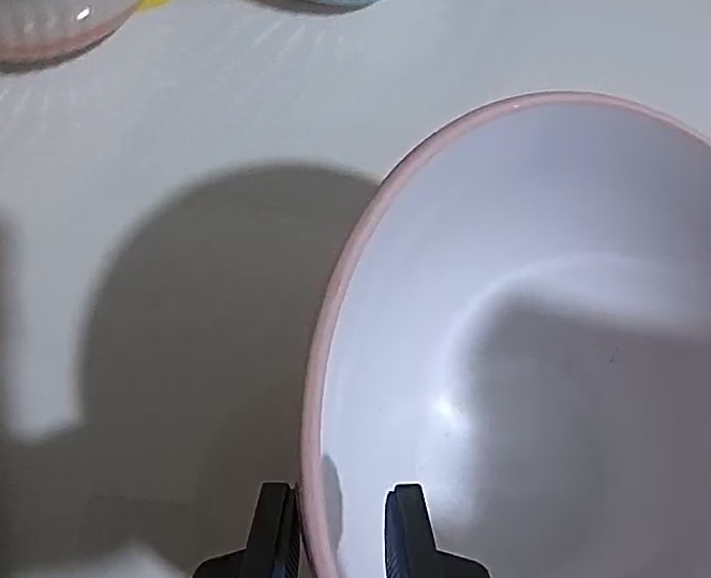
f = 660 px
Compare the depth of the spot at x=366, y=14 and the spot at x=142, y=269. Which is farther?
the spot at x=366, y=14

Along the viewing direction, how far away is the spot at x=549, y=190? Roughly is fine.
16 centimeters

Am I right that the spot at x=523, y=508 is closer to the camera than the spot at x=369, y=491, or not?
nope

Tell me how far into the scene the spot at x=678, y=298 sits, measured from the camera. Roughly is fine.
17 centimeters

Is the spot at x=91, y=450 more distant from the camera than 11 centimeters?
yep

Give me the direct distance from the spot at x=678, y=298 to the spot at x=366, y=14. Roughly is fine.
19 centimeters

